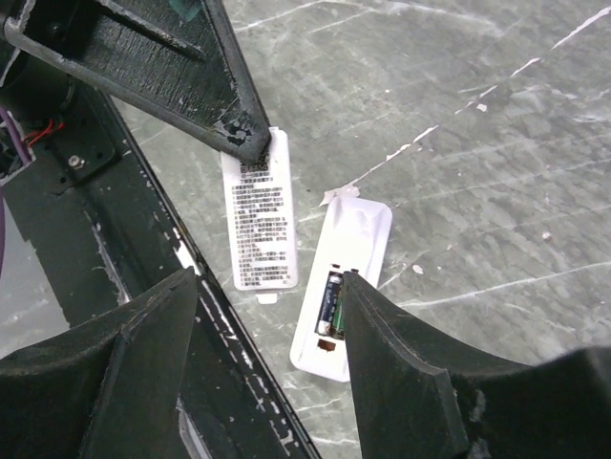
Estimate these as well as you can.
Estimate, in the real 3D scene, the distance from the bench @ 538,143 to the white cover @ 263,229. Give it in inches. Leave out the unit.
10.8

The white cover @ 263,229 is how far from the camera? Give it in inches. Leave out the unit.
5.7

Work out whether pixel 24,44 or the bench @ 538,143 is the more distant one.
bench @ 538,143

how about pixel 474,89, is it farther than 7.8 in from the camera
Answer yes or no.
Yes.

Which is nearest the camera out of pixel 447,195 and pixel 133,140?
pixel 447,195

What's the distance to pixel 347,251 from the camera position? Give it in inches. Leave out the unit.
11.9

please estimate depth for pixel 205,285
Give it in inches. Leave out the unit.
13.0

